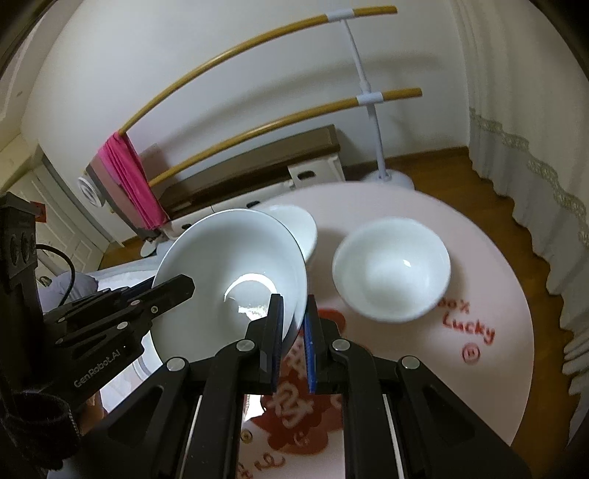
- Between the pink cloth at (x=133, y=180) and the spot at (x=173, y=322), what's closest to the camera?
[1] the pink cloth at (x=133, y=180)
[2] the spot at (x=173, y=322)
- [2] the spot at (x=173, y=322)
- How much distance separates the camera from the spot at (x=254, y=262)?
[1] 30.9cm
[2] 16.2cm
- [2] 16.2cm
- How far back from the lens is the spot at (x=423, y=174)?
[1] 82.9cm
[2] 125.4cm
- [2] 125.4cm
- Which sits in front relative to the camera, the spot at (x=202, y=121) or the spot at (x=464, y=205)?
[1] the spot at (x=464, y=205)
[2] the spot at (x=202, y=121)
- [1] the spot at (x=464, y=205)
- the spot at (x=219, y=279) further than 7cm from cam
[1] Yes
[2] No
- [1] Yes
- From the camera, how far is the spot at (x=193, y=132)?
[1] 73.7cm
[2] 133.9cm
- [2] 133.9cm
